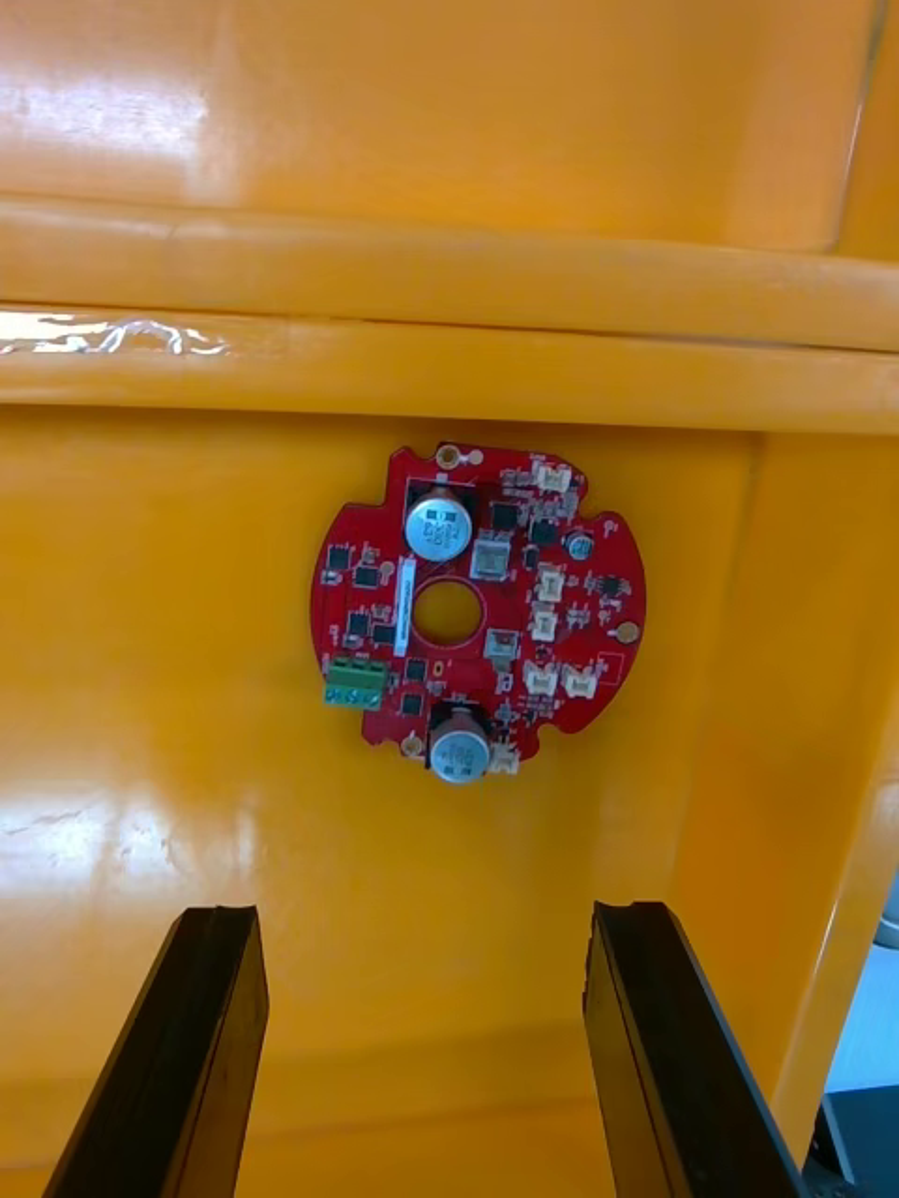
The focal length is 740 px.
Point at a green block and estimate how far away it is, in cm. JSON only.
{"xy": [345, 680], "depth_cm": 19.4}
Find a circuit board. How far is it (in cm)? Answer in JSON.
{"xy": [562, 613], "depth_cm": 20.1}
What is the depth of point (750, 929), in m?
0.213
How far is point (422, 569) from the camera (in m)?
0.196
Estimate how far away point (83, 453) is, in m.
0.179
